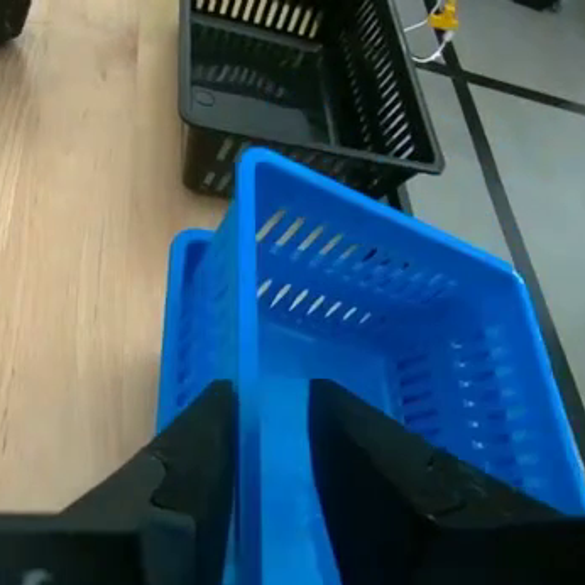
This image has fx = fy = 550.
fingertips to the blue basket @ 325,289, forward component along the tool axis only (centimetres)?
7 centimetres ahead.
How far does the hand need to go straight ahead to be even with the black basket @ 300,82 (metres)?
0.24 metres forward.
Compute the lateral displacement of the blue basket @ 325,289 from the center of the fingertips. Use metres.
0.02 metres right to line up with the blue basket @ 325,289.
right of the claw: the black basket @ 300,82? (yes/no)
yes
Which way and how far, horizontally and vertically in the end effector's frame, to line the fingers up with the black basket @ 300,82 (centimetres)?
The in-plane displacement from the gripper axis to the black basket @ 300,82 amounts to 4 centimetres right and 7 centimetres up.
